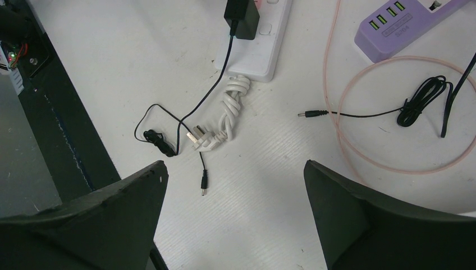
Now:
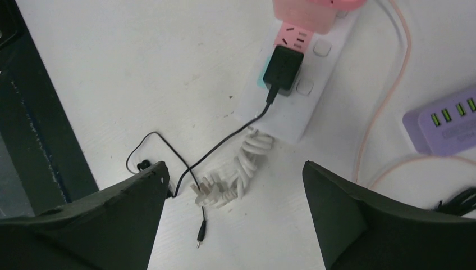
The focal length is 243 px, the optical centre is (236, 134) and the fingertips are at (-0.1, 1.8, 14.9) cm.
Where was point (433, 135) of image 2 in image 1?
[375, 37]
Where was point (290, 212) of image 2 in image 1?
[278, 144]
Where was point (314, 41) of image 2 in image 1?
out of view
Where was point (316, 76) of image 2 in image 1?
[273, 19]
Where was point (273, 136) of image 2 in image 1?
[247, 75]
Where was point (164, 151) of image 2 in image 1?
[164, 117]
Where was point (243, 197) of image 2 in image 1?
[234, 138]
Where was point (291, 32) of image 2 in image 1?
out of view
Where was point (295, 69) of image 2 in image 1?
[247, 2]
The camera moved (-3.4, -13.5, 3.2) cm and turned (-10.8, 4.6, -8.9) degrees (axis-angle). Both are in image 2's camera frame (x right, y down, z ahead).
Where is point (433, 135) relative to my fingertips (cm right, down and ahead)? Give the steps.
In image 1: (375, 37)
Lens distortion: small
Corrected for the turn = (375, 37) rotated by (10.8, -4.6, 8.9) degrees = (378, 8)
Parallax in y = 8 - 135 = -127 px
Pixels from centre = 8 - 134 = -126 px
Depth = (focal length * move down - pixels from centre * move ahead) / parallax = (243 * (-13.5) - (-126) * 3.2) / (-127) = (-3280.5 - (-403.2)) / (-127) = -2877.3 / (-127) = 22.7 cm
Right of the camera ≈ 18.8 cm
Down from the camera ≈ 0.2 cm
From the fingertips = (right, down, depth) - fingertips = (18.8, 0.2, 22.7) - (-0.1, 1.8, 14.9) = (18.9, -1.6, 7.8) cm
Would the fingertips close on that exact spot? no
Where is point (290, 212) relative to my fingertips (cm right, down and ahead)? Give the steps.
In image 1: (278, 144)
Lens distortion: small
Corrected for the turn = (278, 144) rotated by (10.8, -4.6, 8.9) degrees = (260, 103)
Parallax in y = 103 - 212 = -109 px
Pixels from centre = 103 - 134 = -31 px
Depth = (focal length * move down - pixels from centre * move ahead) / parallax = (243 * (-13.5) - (-31) * 3.2) / (-109) = (-3280.5 - (-99.2)) / (-109) = -3181.3 / (-109) = 29.2 cm
Right of the camera ≈ 6.5 cm
Down from the camera ≈ 9.6 cm
From the fingertips = (right, down, depth) - fingertips = (6.5, 9.6, 29.2) - (-0.1, 1.8, 14.9) = (6.6, 7.8, 14.3) cm
Would the fingertips close on that exact spot? no
